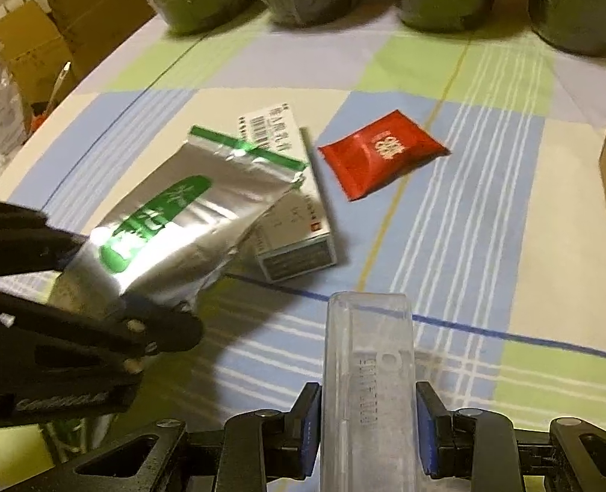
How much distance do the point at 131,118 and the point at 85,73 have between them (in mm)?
711

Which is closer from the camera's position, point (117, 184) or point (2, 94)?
point (117, 184)

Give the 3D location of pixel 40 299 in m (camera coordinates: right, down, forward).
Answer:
(-0.185, 0.033, 0.276)

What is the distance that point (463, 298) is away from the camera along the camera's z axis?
0.203 meters

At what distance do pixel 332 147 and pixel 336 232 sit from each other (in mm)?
60

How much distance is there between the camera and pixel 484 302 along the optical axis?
19.9cm

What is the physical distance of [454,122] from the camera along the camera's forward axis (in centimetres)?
28.0

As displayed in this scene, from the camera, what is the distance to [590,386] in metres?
0.161

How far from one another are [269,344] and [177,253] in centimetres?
6.4

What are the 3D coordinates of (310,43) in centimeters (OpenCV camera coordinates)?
(0.3, -18.7, 38.7)

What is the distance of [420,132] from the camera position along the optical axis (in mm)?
260

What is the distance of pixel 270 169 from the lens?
205 millimetres

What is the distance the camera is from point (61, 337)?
13.9 centimetres

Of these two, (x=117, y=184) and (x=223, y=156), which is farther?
(x=117, y=184)

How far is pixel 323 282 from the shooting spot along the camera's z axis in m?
0.227

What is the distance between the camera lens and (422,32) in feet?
1.191

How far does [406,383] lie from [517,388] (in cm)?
8.7

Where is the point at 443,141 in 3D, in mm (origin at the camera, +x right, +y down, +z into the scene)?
(87, -67, 270)

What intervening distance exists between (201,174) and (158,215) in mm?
28

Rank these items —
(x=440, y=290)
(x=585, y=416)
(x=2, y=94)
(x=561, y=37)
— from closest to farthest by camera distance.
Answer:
1. (x=585, y=416)
2. (x=440, y=290)
3. (x=561, y=37)
4. (x=2, y=94)

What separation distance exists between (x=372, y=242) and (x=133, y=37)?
0.462 m

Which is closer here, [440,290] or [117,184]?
[440,290]

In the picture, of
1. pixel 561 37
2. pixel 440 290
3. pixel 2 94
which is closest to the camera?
pixel 440 290
